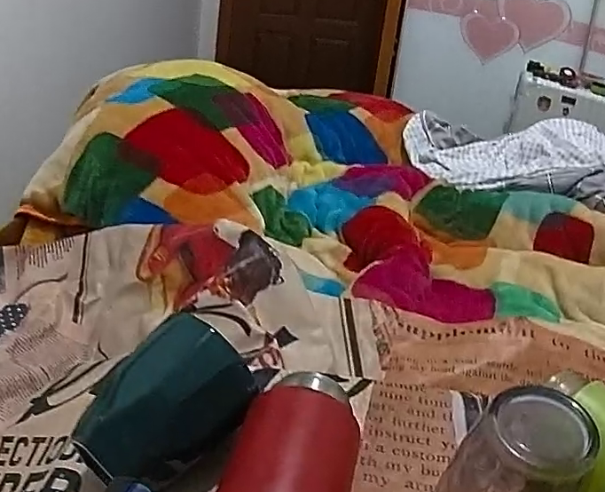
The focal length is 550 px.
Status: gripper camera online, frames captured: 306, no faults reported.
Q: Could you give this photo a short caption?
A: Drinkware lies on a newspaper-print cloth in front of a rumpled, multicoloured blanket.
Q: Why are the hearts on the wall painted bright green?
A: The hearts on the wall are actually pink, not green.
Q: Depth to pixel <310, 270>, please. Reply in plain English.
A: Around 65.4 centimetres.
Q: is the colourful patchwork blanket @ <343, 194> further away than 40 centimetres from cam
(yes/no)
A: yes
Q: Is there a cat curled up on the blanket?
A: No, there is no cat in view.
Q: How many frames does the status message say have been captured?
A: 306 frames
